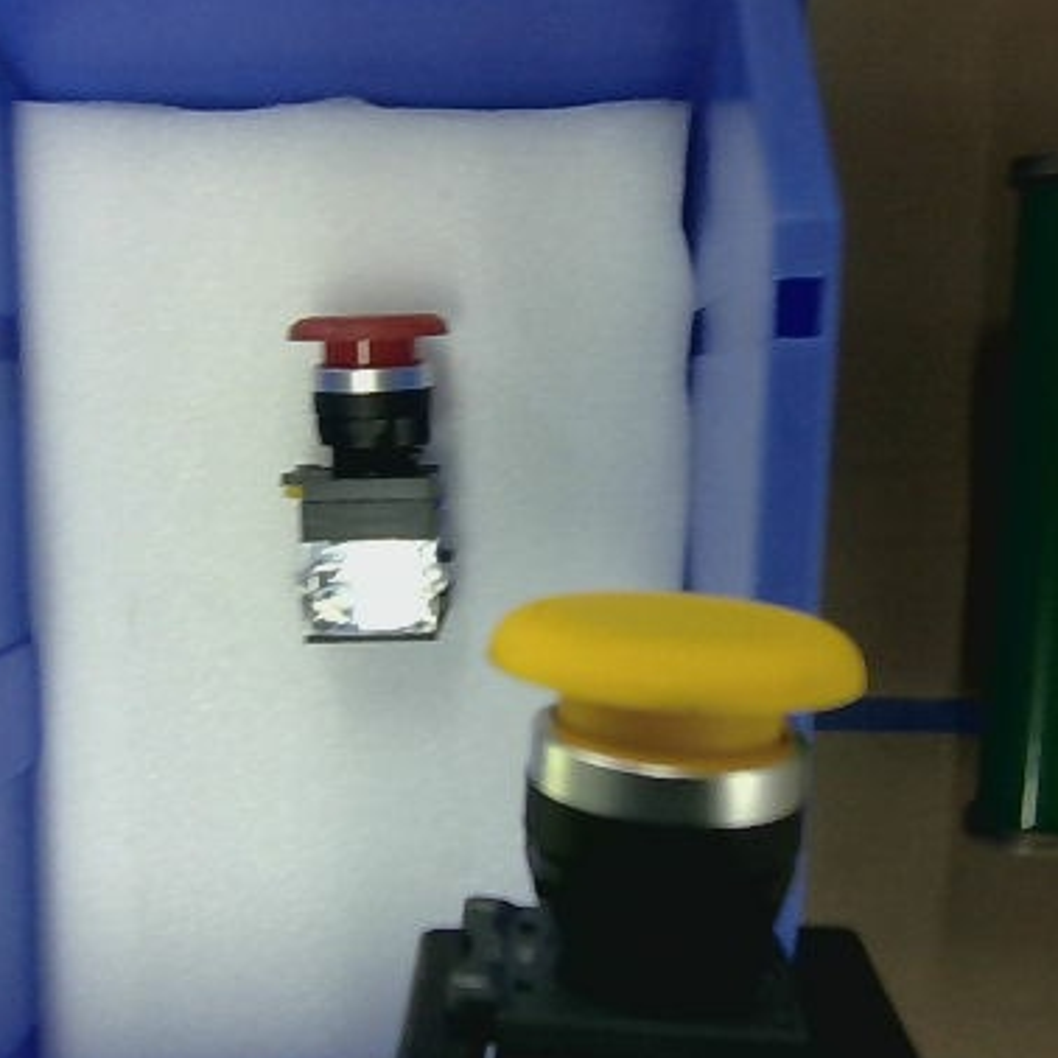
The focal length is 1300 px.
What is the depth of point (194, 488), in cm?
31.5
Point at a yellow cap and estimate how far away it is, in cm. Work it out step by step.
Pixel: (670, 678)
Edges: (541, 682), (863, 682)
Apparent size = 863 − 541 = 322 px
Actual size ≈ 3.4 cm
Distance from the camera = focal length × actual size ÷ apparent size = 1300 × 3.4 ÷ 322 = 13.7 cm
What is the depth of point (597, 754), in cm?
13.1
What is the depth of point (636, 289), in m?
0.307
